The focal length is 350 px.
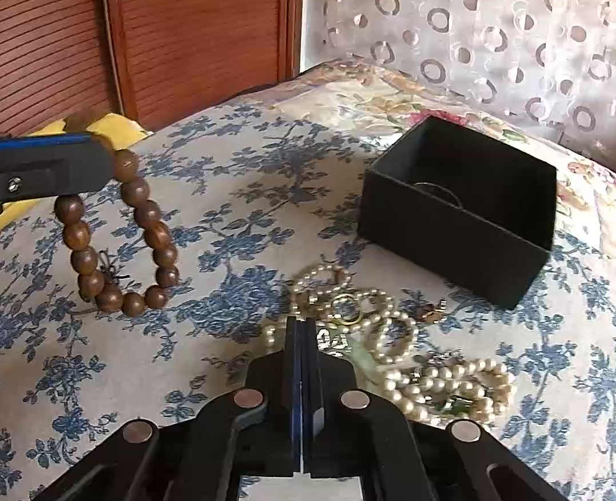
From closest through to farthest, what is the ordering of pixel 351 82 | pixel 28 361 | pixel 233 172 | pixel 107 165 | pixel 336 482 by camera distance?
pixel 107 165 → pixel 336 482 → pixel 28 361 → pixel 233 172 → pixel 351 82

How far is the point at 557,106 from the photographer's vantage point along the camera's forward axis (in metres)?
1.466

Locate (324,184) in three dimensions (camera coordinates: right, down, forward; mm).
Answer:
(14, -57, 298)

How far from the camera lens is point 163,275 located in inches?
6.21

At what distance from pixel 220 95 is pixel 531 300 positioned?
1105 millimetres

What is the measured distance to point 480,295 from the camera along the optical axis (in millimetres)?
215

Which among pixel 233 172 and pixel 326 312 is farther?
pixel 233 172

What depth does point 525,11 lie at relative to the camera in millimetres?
1251

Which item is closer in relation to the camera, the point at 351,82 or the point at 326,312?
the point at 326,312

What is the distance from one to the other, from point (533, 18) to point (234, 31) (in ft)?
5.019

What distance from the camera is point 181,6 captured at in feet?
2.467

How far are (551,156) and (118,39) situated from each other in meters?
1.361

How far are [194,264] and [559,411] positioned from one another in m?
0.254

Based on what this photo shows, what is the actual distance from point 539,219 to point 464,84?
1899 mm

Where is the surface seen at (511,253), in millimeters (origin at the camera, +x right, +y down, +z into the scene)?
(119, 3, 182)

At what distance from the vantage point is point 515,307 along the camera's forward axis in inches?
8.24

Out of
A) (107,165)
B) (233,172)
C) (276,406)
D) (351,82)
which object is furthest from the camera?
(351,82)

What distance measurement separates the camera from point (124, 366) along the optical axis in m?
0.173

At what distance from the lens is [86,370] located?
16.7 centimetres

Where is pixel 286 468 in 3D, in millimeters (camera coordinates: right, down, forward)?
(-4, 48, 66)

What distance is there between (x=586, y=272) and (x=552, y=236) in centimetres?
11.1

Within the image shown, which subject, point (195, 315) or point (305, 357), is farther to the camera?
point (195, 315)

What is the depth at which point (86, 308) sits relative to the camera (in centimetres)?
19.6
